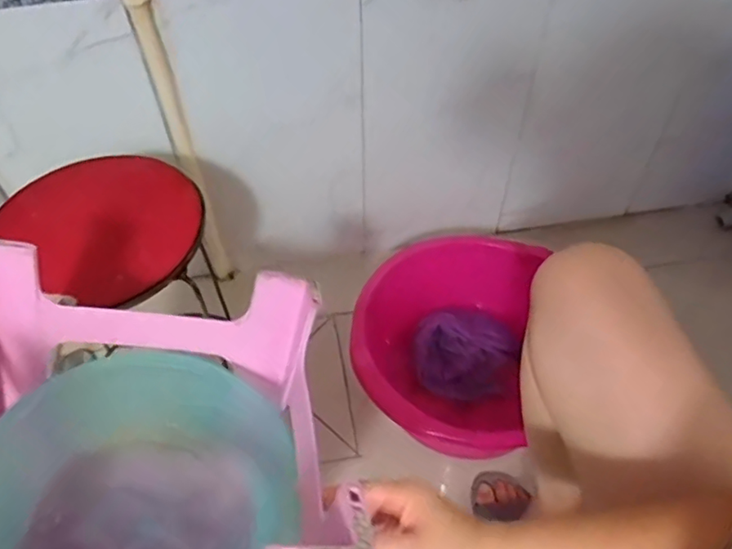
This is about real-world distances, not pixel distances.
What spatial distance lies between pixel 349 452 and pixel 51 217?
0.61 meters

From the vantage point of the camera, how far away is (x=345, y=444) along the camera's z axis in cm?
102.8

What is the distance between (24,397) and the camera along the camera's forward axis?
1.651 feet

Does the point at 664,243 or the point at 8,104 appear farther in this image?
the point at 664,243

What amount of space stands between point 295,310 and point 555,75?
1047 millimetres

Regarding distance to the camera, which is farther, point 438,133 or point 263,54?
point 438,133

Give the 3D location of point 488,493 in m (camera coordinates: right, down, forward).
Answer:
(0.199, 0.356, 0.942)

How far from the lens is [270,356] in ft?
1.81

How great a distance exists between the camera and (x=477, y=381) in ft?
3.60

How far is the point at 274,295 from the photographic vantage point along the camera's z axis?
1.740 ft

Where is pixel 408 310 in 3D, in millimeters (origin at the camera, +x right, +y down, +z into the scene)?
(86, 72, 1163)

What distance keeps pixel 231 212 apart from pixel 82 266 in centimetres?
47.5

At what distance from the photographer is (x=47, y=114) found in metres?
0.92

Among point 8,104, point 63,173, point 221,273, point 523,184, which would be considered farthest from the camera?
point 523,184

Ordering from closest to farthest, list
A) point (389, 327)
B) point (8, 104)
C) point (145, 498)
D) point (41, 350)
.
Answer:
point (41, 350), point (145, 498), point (8, 104), point (389, 327)

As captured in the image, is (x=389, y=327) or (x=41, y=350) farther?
(x=389, y=327)

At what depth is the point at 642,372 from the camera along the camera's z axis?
24.74 inches

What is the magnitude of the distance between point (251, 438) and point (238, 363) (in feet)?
0.26

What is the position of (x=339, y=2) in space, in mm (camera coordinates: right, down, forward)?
(-42, -422, 892)

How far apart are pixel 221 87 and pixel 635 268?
2.246 ft

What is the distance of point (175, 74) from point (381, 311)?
0.57m

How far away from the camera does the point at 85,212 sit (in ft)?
2.50

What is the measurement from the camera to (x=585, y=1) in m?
1.11
